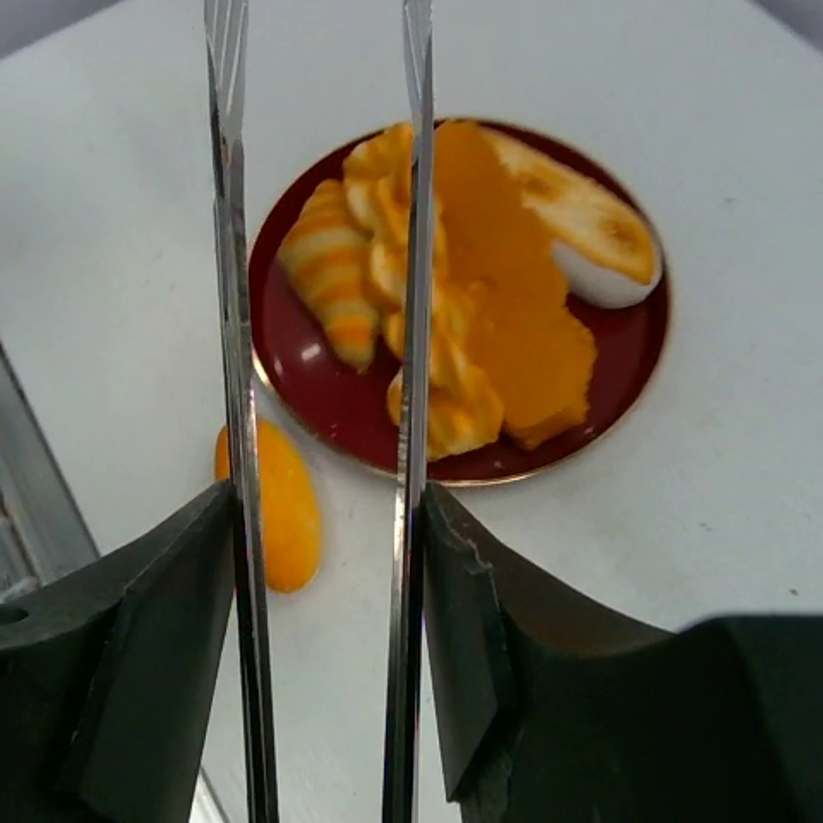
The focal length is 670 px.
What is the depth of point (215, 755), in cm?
40.0
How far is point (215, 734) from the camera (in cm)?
40.4
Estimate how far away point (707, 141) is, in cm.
53.5
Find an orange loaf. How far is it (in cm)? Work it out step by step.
Location: (537, 355)
Endpoints: (440, 129), (564, 429)
Apparent size = √((564 − 440)² + (429 − 129)²) = 325 px
True size ≈ 21.4 cm
Depth = focal length × true size ÷ apparent size = 670 × 21.4 ÷ 325 = 44.1 cm
